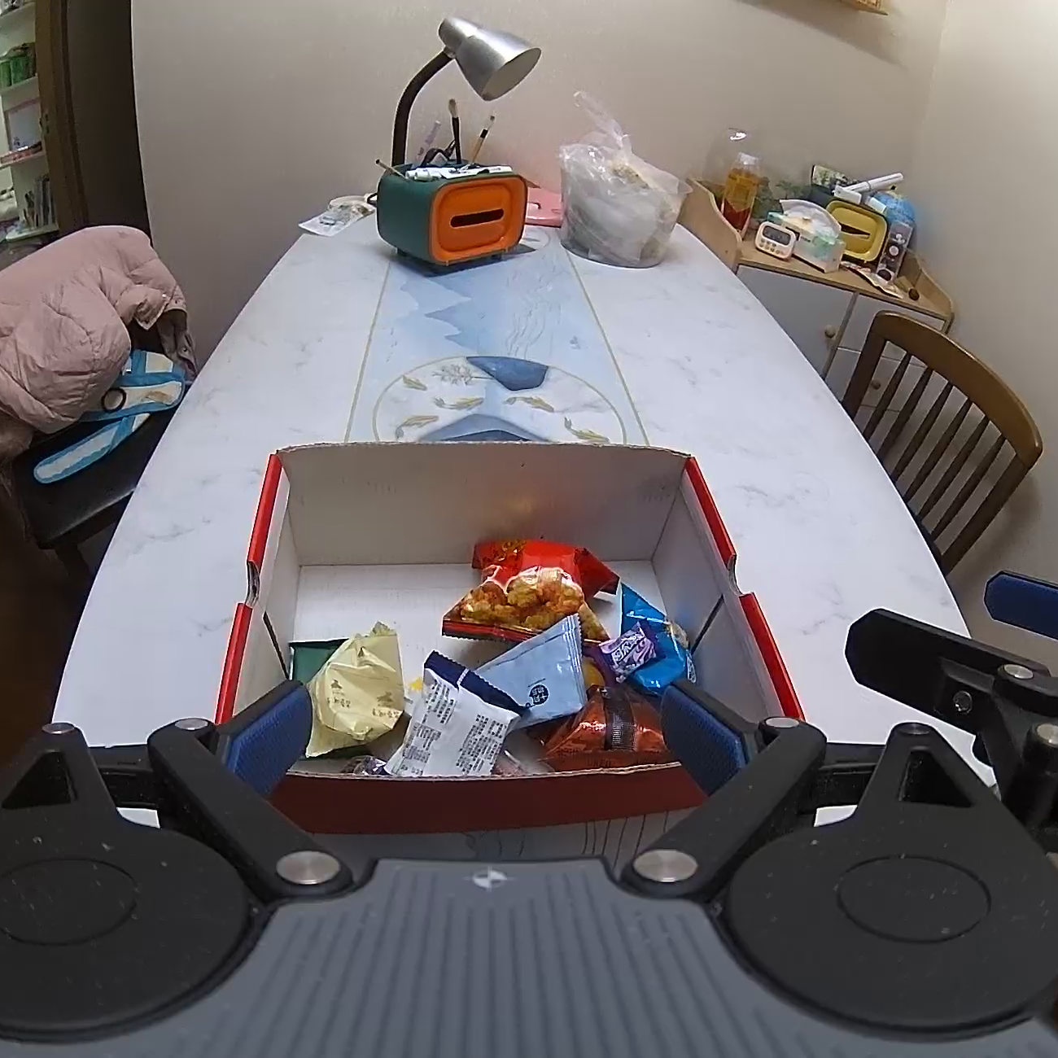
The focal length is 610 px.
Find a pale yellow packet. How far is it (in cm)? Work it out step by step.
Pixel: (359, 688)
Edge pixels: (355, 634), (355, 747)
Size in pixels = 747 − 634 = 113 px
True size ≈ 6.5 cm
Distance = focal length × true size ÷ size in pixels = 610 × 6.5 ÷ 113 = 35.1 cm
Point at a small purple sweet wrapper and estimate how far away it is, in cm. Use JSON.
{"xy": [630, 649], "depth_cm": 36.4}
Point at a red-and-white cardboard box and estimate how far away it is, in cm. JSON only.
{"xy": [672, 521], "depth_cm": 43.6}
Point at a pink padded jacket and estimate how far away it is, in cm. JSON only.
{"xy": [55, 343], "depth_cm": 86.0}
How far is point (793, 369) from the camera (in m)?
0.748
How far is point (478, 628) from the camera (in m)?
0.380
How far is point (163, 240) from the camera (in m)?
1.228
